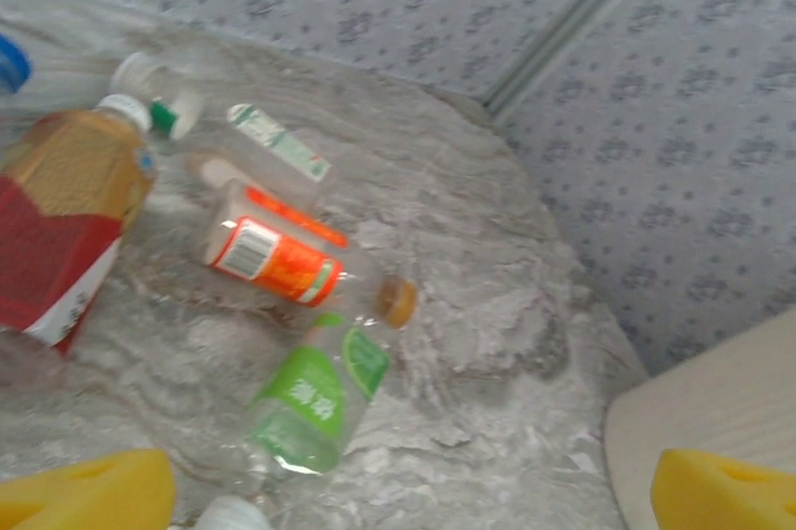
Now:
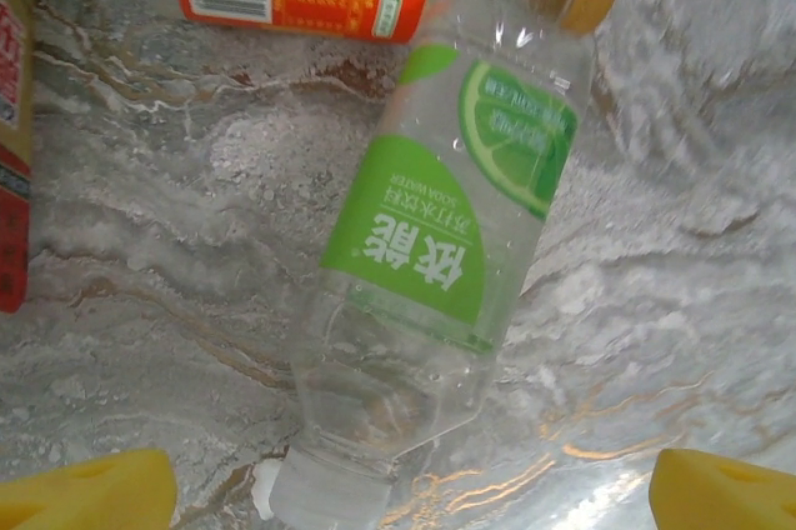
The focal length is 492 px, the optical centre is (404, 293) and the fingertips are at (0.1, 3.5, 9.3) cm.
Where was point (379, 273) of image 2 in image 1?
[294, 404]
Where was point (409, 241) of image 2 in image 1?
[311, 394]
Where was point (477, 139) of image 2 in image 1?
[348, 358]
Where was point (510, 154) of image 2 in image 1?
[360, 368]
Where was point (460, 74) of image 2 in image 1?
[343, 329]
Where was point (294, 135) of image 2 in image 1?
[238, 335]
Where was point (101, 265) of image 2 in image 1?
[102, 376]
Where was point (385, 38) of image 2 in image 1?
[301, 303]
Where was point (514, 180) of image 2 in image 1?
[360, 380]
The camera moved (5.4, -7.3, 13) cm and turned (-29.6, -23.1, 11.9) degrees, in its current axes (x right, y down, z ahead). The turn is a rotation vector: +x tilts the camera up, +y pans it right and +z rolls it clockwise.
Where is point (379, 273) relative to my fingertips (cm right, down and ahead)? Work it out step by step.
Match in image 1: (294, 404)
Lens distortion: small
Corrected for the turn = (294, 404) rotated by (29.6, 23.1, -11.9) degrees = (496, 141)
Disparity in y = 141 − 273 = -132 px
Pixels from centre = 141 − 293 = -152 px
Depth = (focal length × move down − pixels from centre × move ahead) ÷ disparity = (492 × (-7.3) − (-152) × 13) ÷ (-132) = (-3591.6 − (-1976)) ÷ (-132) = -1615.6 ÷ (-132) = 12.2 cm
Right of the camera = (x − centre x) × depth ÷ focal length = (379 − 404) × 12.2 ÷ 492 = -0.6 cm
Down from the camera = (y − centre y) × depth ÷ focal length = (273 − 293) × 12.2 ÷ 492 = -0.5 cm
From the fingertips = (right, down, depth) − fingertips = (-0.6, -0.5, 12.2) − (0.1, 3.5, 9.3) = (-0.7, -4.0, 2.9) cm
Between the fingers? no
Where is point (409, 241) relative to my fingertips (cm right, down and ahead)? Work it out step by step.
Match in image 1: (311, 394)
Lens distortion: small
Corrected for the turn = (311, 394) rotated by (29.6, 23.1, -11.9) degrees = (511, 127)
Disparity in y = 127 − 241 = -114 px
Pixels from centre = 127 − 293 = -166 px
Depth = (focal length × move down − pixels from centre × move ahead) ÷ disparity = (492 × (-7.3) − (-166) × 13) ÷ (-114) = (-3591.6 − (-2158)) ÷ (-114) = -1433.6 ÷ (-114) = 12.6 cm
Right of the camera = (x − centre x) × depth ÷ focal length = (409 − 404) × 12.6 ÷ 492 = 0.1 cm
Down from the camera = (y − centre y) × depth ÷ focal length = (241 − 293) × 12.6 ÷ 492 = -1.3 cm
From the fingertips = (right, down, depth) − fingertips = (0.1, -1.3, 12.6) − (0.1, 3.5, 9.3) = (0.0, -4.8, 3.3) cm
Between the fingers? no
